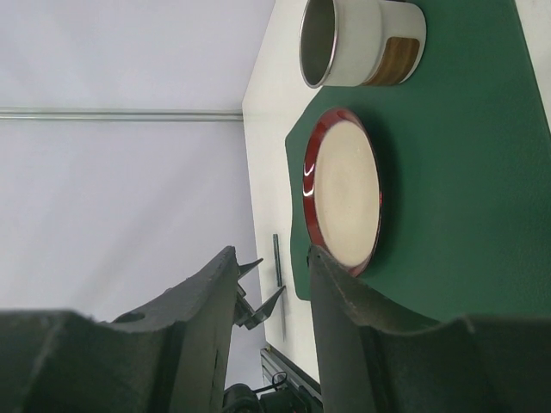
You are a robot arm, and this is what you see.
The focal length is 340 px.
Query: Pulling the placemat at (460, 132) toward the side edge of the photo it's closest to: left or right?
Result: Right.
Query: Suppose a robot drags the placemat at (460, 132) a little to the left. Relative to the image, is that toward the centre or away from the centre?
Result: Toward the centre.
